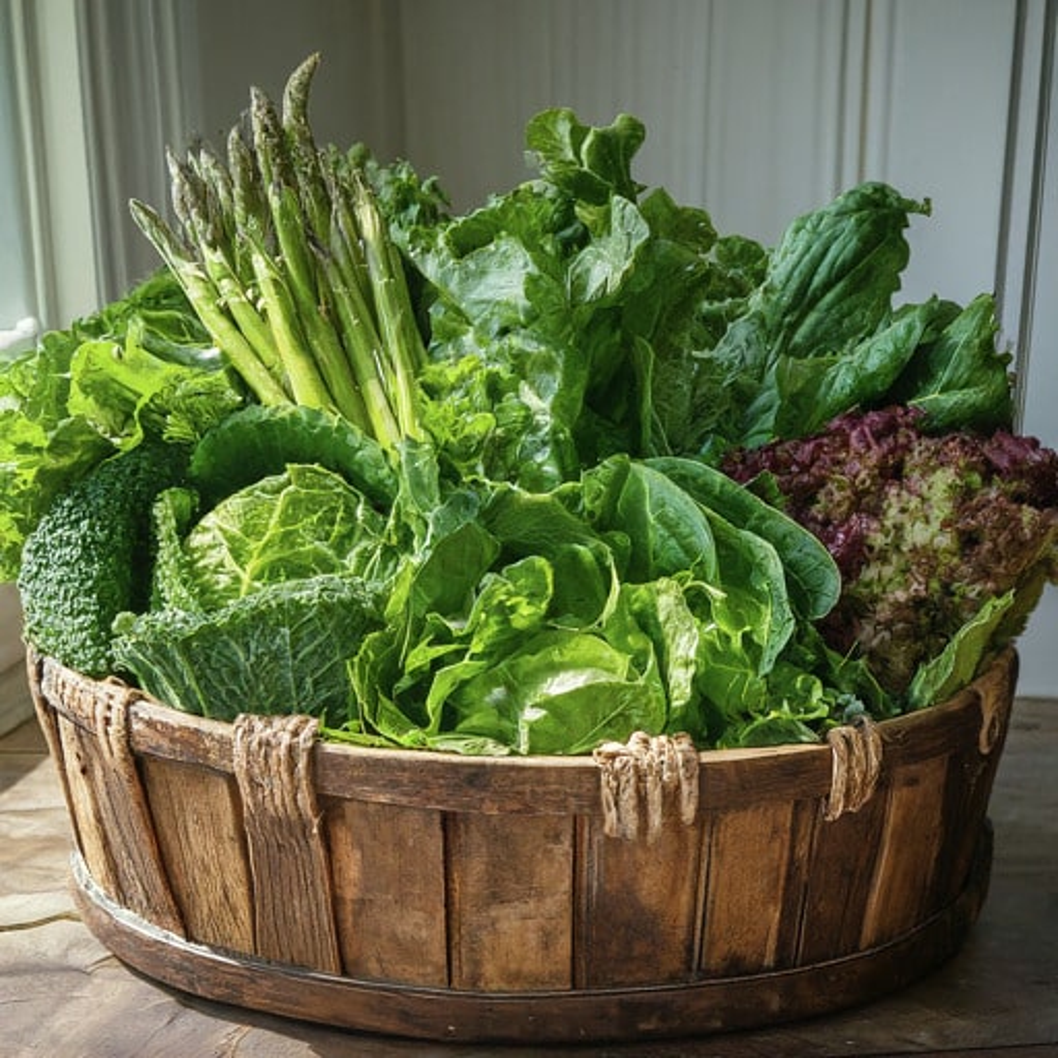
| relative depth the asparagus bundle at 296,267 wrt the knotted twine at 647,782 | 21.9 cm |
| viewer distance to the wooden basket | 103.2 cm |
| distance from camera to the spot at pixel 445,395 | 117.7 cm |
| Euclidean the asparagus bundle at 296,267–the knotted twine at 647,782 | 36.8 cm |
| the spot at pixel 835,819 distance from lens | 104.5 cm |
